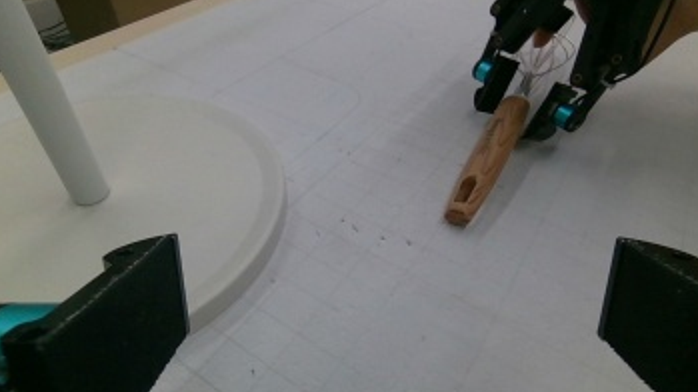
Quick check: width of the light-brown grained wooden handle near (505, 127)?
About 1.9 centimetres.
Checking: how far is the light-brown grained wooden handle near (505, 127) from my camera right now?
About 28.4 centimetres.
